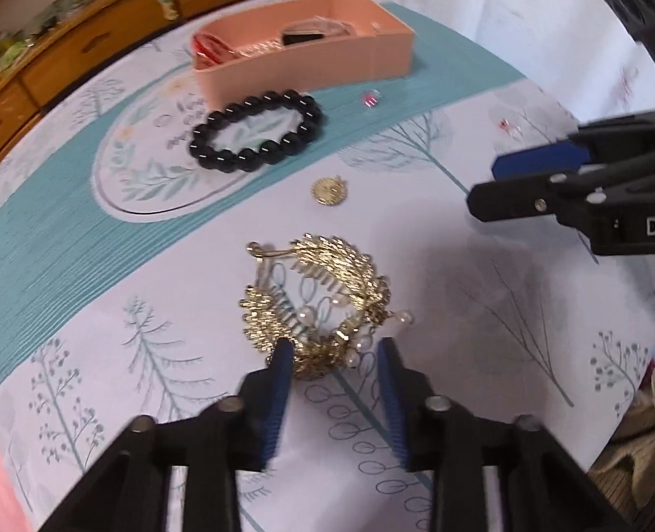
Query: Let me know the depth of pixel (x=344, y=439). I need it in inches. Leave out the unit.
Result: 5.5
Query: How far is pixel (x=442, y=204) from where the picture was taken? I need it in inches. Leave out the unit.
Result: 7.5
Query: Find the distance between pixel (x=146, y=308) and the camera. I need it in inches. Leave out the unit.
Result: 6.8
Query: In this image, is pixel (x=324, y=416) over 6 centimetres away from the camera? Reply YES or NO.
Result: YES.
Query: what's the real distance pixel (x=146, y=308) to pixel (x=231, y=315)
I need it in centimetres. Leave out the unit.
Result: 6.1
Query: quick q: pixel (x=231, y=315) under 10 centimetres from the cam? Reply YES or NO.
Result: NO.
